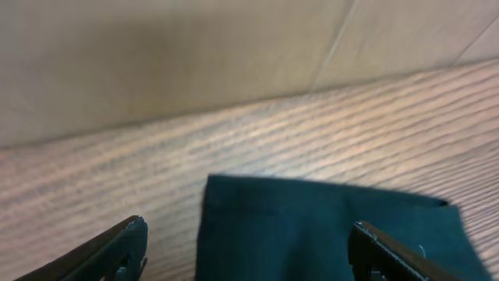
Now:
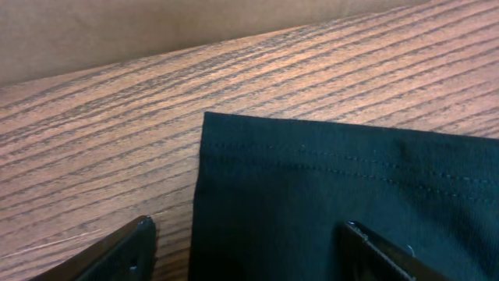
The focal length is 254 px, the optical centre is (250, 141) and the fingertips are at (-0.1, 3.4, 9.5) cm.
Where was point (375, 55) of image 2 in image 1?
[333, 126]
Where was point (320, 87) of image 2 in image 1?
[293, 149]
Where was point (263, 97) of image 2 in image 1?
[249, 158]
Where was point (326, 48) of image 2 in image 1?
[297, 119]
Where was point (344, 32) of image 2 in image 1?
[310, 106]
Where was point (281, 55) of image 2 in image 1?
[263, 124]
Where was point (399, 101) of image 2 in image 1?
[350, 162]
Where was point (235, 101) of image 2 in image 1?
[228, 160]
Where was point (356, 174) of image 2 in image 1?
[316, 218]
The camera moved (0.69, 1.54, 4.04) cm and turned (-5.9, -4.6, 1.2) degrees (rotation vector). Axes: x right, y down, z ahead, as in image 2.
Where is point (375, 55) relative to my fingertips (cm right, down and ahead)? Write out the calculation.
Match in image 1: (333, 126)
Lens distortion: small
Without the rotation = (333, 126) rotated by (5.9, 4.6, -1.2) degrees = (357, 97)
Shift in y = 97 - 55 = 42 px
Pixels from centre = 97 - 141 = -44 px
Depth = (focal length * move down - pixels from centre * move ahead) / shift = (254 * 1.54 - (-44) * 4.04) / 42 = (391.16 - (-177.76)) / 42 = 568.92 / 42 = 13.5 cm
Right of the camera = (x - centre x) * depth / focal length = (375 - 250) * 13.5 / 254 = 6.6 cm
Down from the camera = (y - centre y) * depth / focal length = (55 - 141) * 13.5 / 254 = -4.6 cm
From the fingertips = (right, down, depth) - fingertips = (6.6, -4.6, 13.5) - (-0.1, 3.4, 9.5) = (6.7, -8.0, 4.0) cm
Is that point where the fingertips would close? no
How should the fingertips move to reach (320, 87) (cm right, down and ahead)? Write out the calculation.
Match in image 1: (293, 149)
Lens distortion: small
Without the rotation = (293, 149) rotated by (5.9, 4.6, -1.2) degrees = (314, 122)
Shift in y = 122 - 87 = 35 px
Pixels from centre = 122 - 141 = -19 px
Depth = (focal length * move down - pixels from centre * move ahead) / shift = (254 * 1.54 - (-19) * 4.04) / 35 = (391.16 - (-76.76)) / 35 = 467.92 / 35 = 13.4 cm
Right of the camera = (x - centre x) * depth / focal length = (320 - 250) * 13.4 / 254 = 3.7 cm
Down from the camera = (y - centre y) * depth / focal length = (87 - 141) * 13.4 / 254 = -2.8 cm
From the fingertips = (right, down, depth) - fingertips = (3.7, -2.8, 13.4) - (-0.1, 3.4, 9.5) = (3.8, -6.2, 3.9) cm
Is that point where the fingertips would close? no
